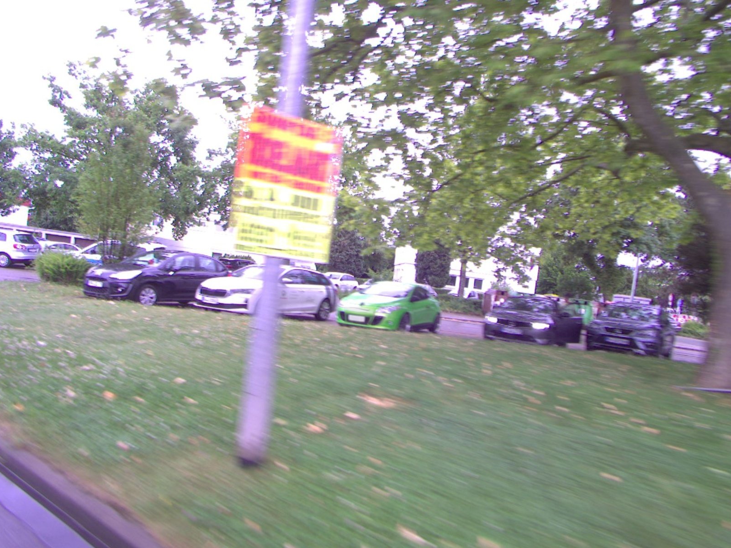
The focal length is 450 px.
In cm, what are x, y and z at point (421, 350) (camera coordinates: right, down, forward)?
(82, 110, 662)

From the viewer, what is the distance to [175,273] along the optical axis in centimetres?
1191

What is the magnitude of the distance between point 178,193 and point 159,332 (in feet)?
66.4

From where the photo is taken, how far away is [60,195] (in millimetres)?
23235

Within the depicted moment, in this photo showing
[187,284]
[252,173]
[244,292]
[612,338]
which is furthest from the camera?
[187,284]

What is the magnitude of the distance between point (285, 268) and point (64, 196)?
27416 mm

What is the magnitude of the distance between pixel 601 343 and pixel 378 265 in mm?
43368

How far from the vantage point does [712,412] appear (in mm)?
4688

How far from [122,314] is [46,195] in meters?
22.1

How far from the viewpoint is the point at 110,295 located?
1082 cm

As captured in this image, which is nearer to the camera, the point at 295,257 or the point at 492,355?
the point at 295,257

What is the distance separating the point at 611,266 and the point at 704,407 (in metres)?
25.9

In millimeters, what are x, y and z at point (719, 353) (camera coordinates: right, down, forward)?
(4723, 1013, 5779)

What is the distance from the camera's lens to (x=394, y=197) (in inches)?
401

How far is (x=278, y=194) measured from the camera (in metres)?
2.82

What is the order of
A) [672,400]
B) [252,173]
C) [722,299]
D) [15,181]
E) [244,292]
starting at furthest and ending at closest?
[15,181] → [244,292] → [722,299] → [672,400] → [252,173]

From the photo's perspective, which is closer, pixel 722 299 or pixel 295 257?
pixel 295 257

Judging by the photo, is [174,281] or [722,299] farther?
[174,281]

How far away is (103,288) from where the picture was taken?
10925 mm

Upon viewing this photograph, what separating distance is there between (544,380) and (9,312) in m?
8.13

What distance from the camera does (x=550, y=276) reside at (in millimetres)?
60022

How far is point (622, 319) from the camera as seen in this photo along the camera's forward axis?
1176cm

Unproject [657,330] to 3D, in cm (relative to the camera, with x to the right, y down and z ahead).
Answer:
(745, 139, 1114)
